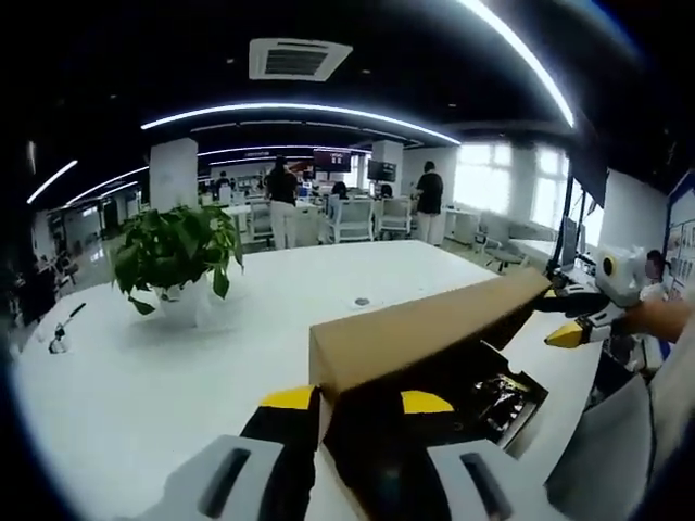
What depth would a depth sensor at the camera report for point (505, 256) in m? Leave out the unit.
2.40
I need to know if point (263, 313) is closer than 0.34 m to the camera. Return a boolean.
false
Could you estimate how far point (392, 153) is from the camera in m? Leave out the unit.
5.40
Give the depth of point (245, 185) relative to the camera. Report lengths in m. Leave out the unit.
5.15
